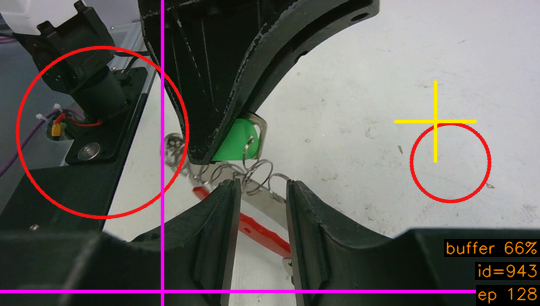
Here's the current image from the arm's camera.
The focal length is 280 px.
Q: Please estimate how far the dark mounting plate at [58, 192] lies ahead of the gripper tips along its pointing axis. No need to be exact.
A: about 10 cm
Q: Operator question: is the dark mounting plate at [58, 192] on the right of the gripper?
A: no
